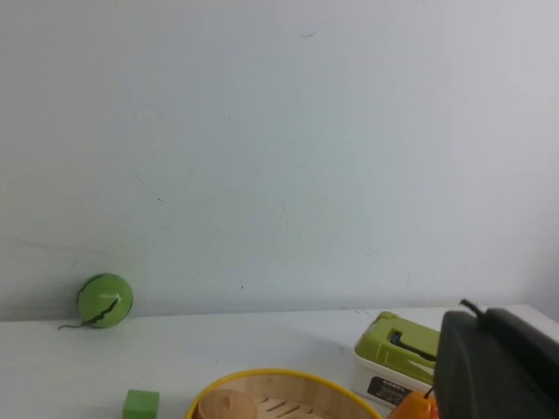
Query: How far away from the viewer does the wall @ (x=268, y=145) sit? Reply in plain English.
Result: From the viewpoint of this photo, the wall @ (x=268, y=145) is 0.740 m away.
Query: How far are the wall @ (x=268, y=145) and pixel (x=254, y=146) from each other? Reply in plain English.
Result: The straight-line distance between the wall @ (x=268, y=145) and pixel (x=254, y=146) is 0.021 m.
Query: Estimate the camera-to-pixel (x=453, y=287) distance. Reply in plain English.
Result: The z-distance from the camera to pixel (x=453, y=287) is 0.955 m.
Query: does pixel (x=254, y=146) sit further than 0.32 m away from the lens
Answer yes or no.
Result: yes
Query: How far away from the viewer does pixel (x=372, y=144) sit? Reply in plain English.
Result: The distance between the lens and pixel (x=372, y=144) is 0.794 m.
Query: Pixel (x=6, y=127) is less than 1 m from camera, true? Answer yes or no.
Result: yes
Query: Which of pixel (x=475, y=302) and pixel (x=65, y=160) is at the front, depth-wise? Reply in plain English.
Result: From the camera's viewpoint, the closer of pixel (x=475, y=302) and pixel (x=65, y=160) is pixel (x=65, y=160).
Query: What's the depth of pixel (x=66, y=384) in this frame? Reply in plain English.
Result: Measured from the camera, pixel (x=66, y=384) is 0.592 m away.
